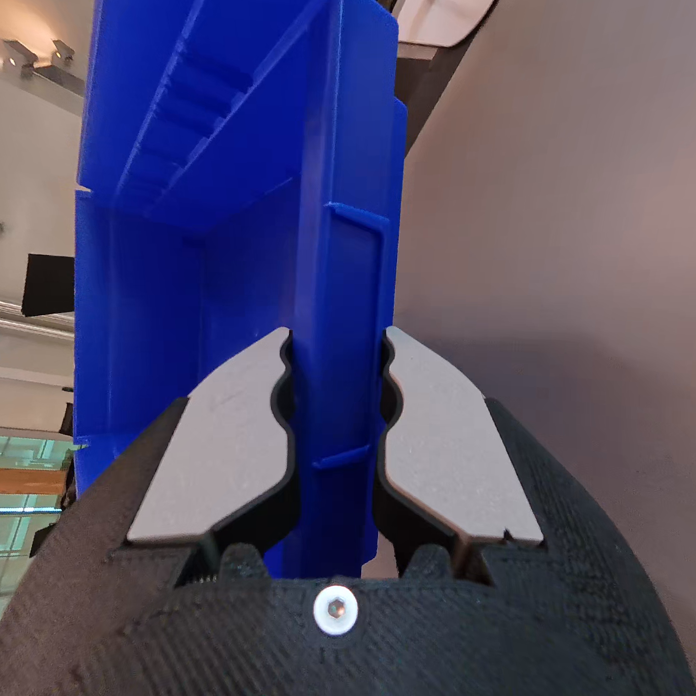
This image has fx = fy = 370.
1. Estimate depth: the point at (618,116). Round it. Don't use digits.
eight inches
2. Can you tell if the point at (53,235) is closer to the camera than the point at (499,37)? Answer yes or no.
no
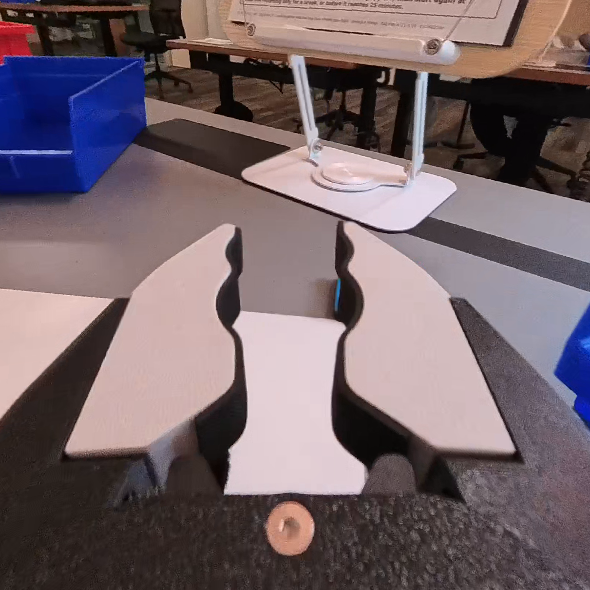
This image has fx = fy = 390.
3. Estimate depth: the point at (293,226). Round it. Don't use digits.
fifteen inches
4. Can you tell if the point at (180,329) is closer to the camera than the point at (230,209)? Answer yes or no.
yes
